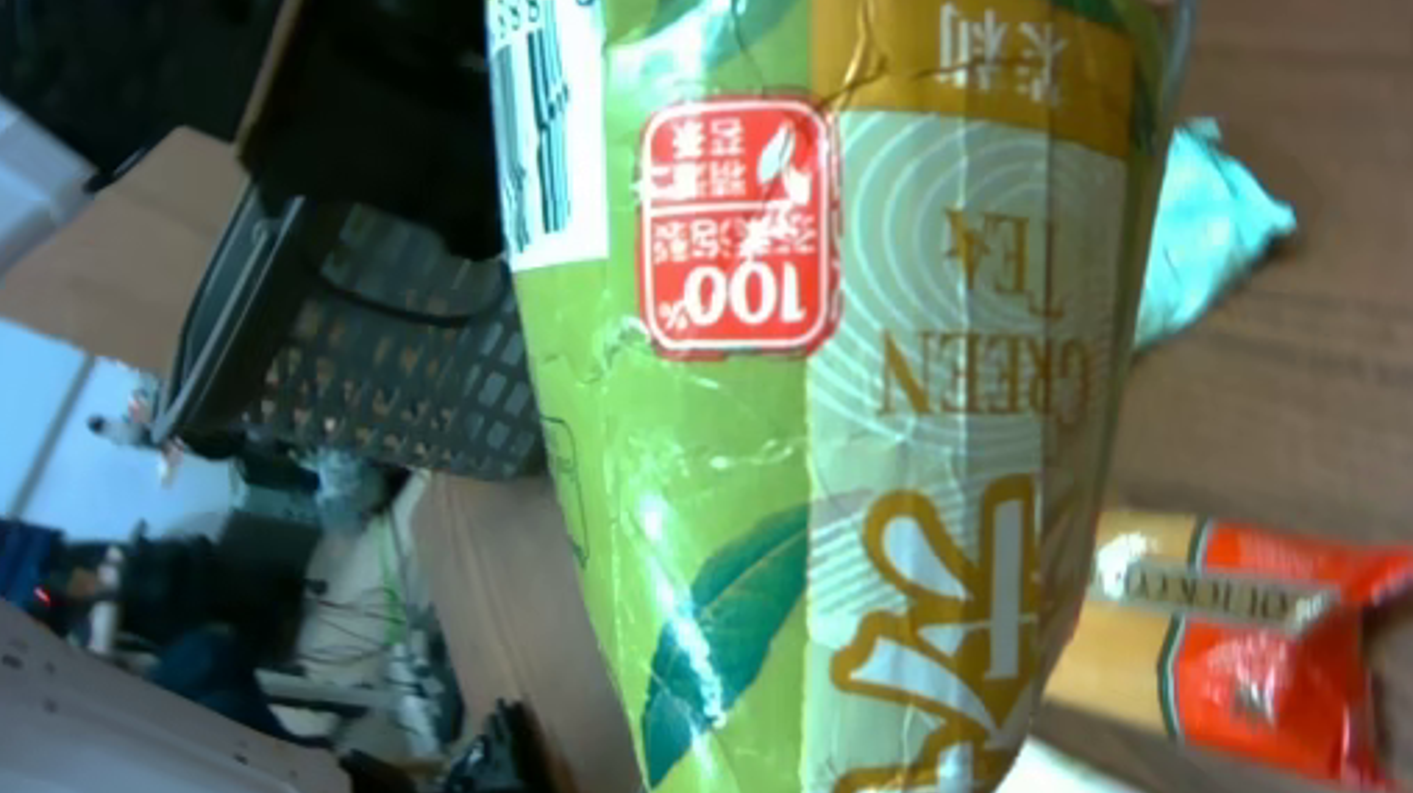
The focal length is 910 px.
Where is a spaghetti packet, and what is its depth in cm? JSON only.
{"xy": [1211, 658], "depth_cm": 29.3}
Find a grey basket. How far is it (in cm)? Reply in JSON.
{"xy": [351, 351], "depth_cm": 62.6}
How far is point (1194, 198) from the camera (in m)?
0.377
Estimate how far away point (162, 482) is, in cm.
366.5
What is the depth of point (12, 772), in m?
0.361
